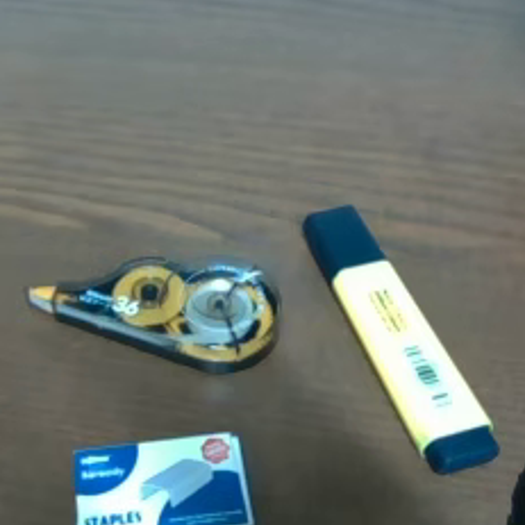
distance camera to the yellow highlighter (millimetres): 242
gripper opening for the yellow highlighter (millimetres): 24
